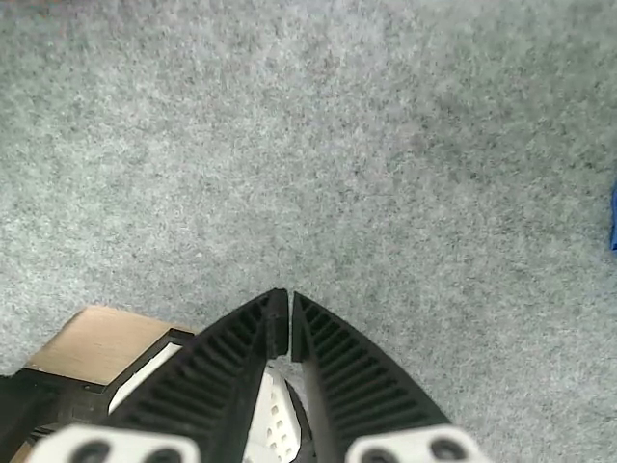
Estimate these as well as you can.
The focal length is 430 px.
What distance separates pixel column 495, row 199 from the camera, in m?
Roughly 0.21 meters from the viewpoint.

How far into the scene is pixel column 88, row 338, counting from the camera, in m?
The depth is 0.25 meters.

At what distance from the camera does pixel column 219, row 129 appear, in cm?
It's 20 centimeters away.

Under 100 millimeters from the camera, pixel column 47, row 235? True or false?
False

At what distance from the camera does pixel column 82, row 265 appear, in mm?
The depth is 221 millimeters.

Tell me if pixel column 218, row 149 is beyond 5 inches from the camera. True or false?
True

